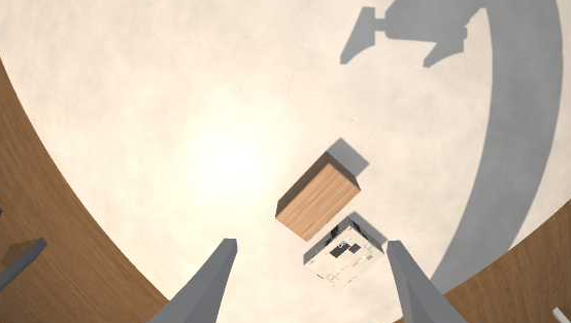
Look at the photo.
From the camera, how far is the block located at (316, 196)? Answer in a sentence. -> The block located at (316, 196) sits about 12.8in away.
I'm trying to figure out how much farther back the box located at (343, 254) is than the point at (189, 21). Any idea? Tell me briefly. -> Estimated 2.1in.
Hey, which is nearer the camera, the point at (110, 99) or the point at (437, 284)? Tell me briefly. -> The point at (110, 99).
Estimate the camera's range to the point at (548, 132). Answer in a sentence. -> Its depth is about 12.8in.
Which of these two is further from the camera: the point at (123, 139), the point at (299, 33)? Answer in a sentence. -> The point at (123, 139) is farther.
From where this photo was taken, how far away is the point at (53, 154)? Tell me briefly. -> About 15.2in from the camera.
